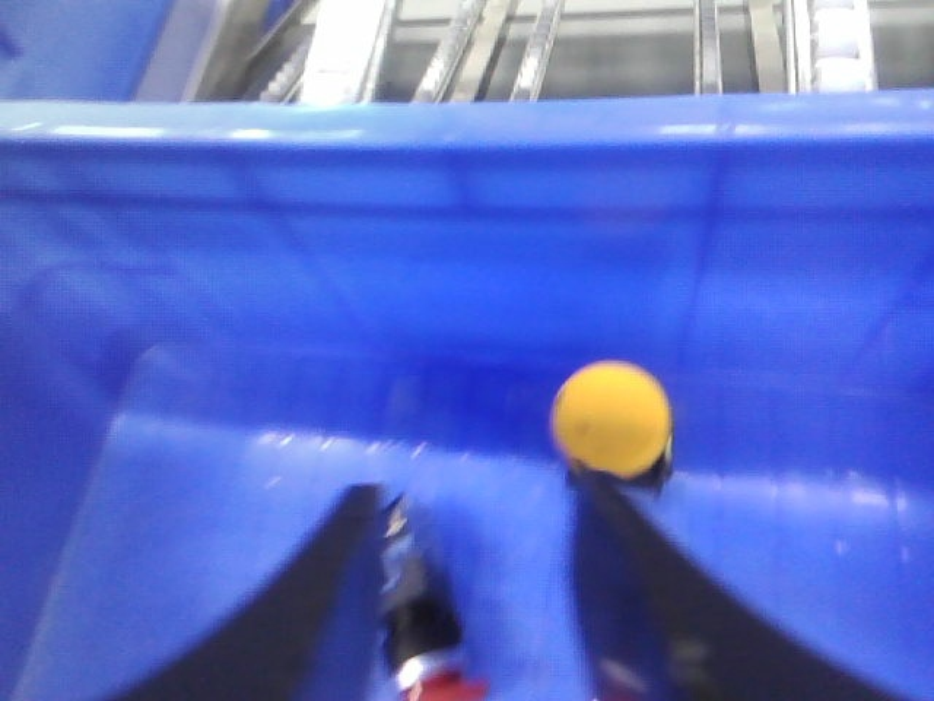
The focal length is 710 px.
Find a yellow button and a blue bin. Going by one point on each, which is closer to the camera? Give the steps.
Yellow button: pixel (610, 412), depth ≈ 22.5 cm
Blue bin: pixel (270, 307), depth ≈ 30.2 cm
Depths: 22.5 < 30.2
Closer to the camera: yellow button
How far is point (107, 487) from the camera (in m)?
0.327
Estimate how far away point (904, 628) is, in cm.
24.7
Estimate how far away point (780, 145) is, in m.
0.178
